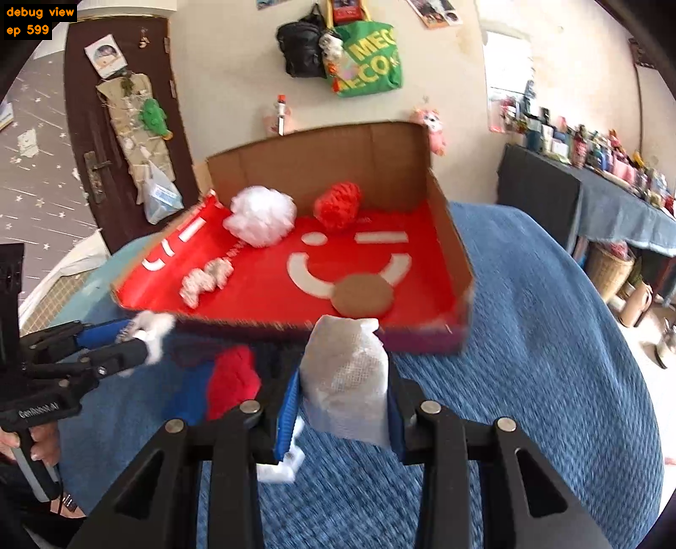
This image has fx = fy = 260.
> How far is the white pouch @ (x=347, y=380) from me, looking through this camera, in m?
about 0.094 m
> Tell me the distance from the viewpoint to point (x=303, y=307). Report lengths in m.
about 0.234 m
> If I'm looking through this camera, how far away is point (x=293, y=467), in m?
about 0.118 m
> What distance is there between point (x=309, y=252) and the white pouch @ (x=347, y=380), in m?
about 0.234 m
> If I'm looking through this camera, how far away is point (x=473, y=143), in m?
about 1.026 m
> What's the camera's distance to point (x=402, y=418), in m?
about 0.074 m
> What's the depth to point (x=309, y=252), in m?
about 0.309 m
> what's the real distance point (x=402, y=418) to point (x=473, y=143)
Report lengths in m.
about 1.409 m
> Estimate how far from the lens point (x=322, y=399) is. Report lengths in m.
about 0.093 m
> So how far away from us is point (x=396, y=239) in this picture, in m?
about 0.312 m
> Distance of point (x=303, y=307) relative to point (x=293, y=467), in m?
about 0.143 m
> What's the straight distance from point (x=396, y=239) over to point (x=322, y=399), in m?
about 0.256 m
